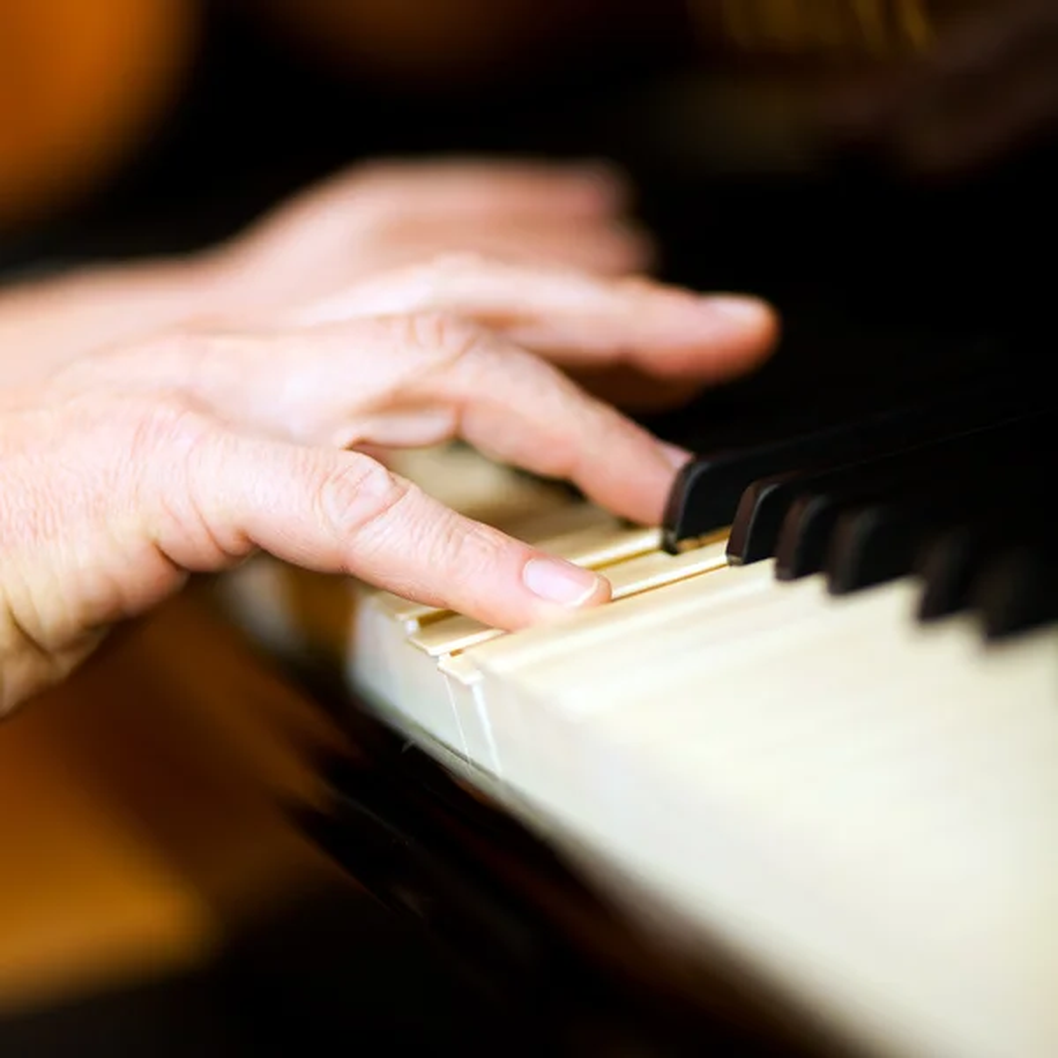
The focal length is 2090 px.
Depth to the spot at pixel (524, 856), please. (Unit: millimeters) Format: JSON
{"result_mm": 296}
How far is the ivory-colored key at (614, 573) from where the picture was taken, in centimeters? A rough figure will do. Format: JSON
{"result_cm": 35}
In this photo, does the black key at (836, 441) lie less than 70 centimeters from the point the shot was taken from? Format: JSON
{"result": true}
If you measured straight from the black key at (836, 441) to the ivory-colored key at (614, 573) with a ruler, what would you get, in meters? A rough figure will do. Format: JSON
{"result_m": 0.05}
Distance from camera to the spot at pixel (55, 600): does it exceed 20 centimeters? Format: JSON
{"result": true}
